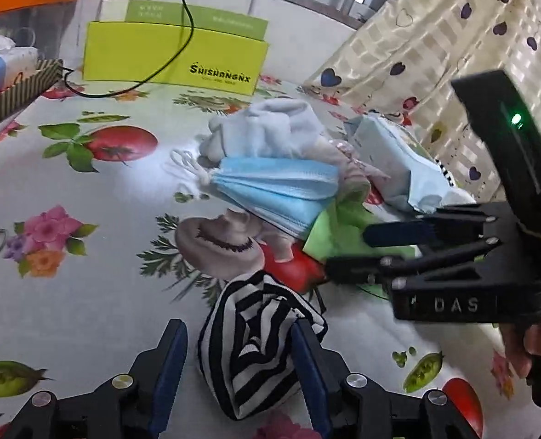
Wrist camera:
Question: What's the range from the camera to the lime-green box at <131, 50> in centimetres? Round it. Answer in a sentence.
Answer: The depth is 32 cm.

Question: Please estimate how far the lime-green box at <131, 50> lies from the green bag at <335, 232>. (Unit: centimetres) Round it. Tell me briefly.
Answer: Approximately 37 cm.

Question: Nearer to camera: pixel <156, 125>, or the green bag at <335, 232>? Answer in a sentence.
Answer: The green bag at <335, 232> is closest.

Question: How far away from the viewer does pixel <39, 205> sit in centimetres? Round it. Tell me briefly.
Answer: 14 cm.

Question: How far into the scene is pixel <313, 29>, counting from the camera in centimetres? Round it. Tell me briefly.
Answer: Depth: 53 cm.

